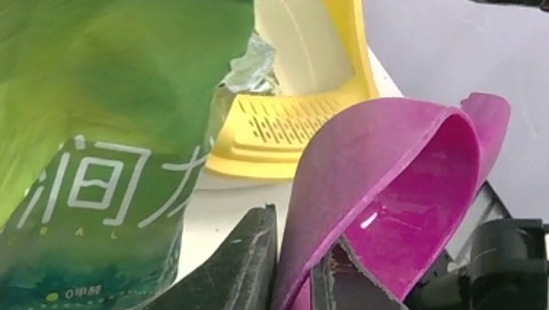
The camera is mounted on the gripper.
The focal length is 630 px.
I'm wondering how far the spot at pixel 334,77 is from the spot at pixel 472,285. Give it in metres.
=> 0.239 metres
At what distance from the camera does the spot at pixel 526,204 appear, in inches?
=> 34.0 inches
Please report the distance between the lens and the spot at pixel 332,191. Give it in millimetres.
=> 129 millimetres
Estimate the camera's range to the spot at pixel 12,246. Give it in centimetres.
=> 23.6 centimetres
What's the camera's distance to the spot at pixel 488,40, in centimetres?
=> 81.3 centimetres
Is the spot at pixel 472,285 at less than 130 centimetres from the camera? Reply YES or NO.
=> YES
